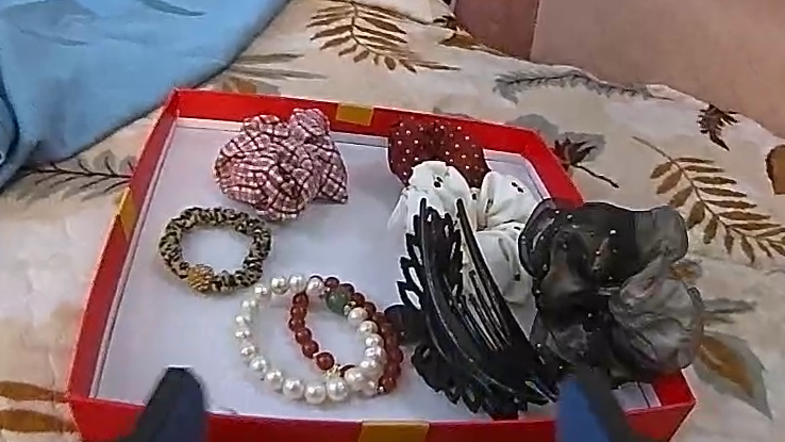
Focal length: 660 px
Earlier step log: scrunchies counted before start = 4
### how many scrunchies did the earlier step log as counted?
The earlier step logged 4 scrunchies.

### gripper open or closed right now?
Open, jaws apart

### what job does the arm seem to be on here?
It seems to be picking or sorting hair accessories and bracelets in a shallow tray.

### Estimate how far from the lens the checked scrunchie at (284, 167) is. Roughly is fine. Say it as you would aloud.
thirty-five centimetres

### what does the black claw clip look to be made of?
It looks like shiny black plastic.

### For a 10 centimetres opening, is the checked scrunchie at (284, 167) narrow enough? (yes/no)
yes

